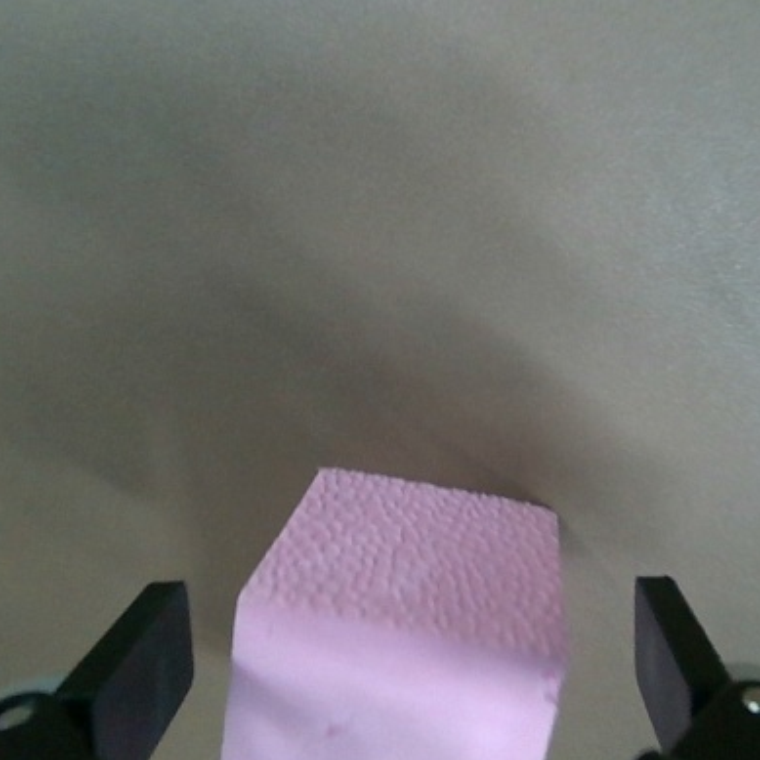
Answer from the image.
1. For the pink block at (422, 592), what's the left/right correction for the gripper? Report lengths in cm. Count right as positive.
0.3
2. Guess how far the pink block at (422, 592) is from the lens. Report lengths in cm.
13.9
